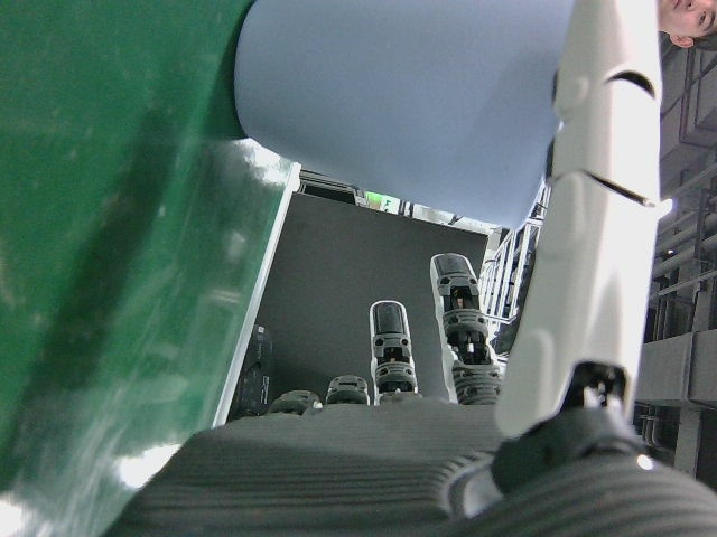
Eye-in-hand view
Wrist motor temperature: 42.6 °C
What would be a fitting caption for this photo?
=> A robotic hand reaches out beside a shiny green surface.
distance from camera to the point seen at (403, 101)? Round it.
=> about 13 cm
Work out how far pixel (597, 319) is from the point seen at (403, 101). Round it.
=> about 8 cm
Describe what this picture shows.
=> A robotic hand with jointed fingers is seen up close near a smooth pale blue-grey object and a glossy green surface, with part of a person's face and an industrial-looking ceiling in the background.
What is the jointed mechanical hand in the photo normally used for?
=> Grasping and handling objects
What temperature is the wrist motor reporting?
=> The wrist motor is reporting 42.6 °C.
Tell me how far into the scene pixel (597, 319) sits, measured from the camera. Round it.
=> about 8 cm
